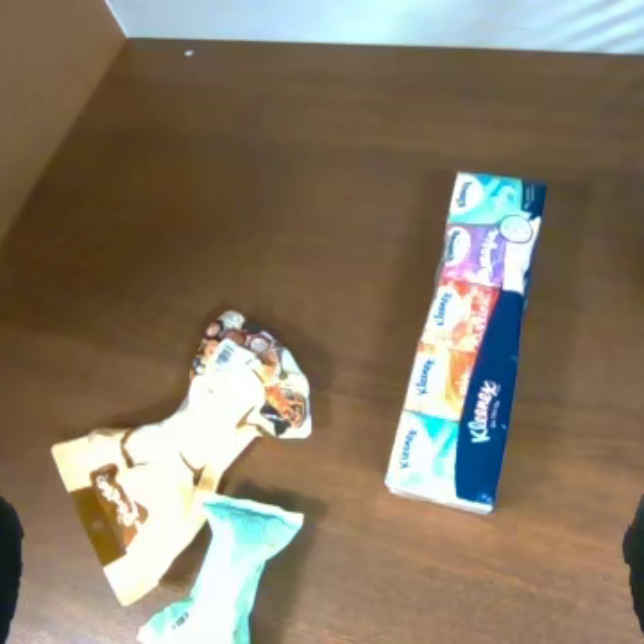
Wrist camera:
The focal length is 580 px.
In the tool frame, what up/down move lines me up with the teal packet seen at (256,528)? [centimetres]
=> 24.4 cm down
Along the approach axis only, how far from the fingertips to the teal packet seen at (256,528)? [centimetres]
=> 23.9 cm
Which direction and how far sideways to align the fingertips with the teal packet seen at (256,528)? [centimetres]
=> 6.5 cm to the left
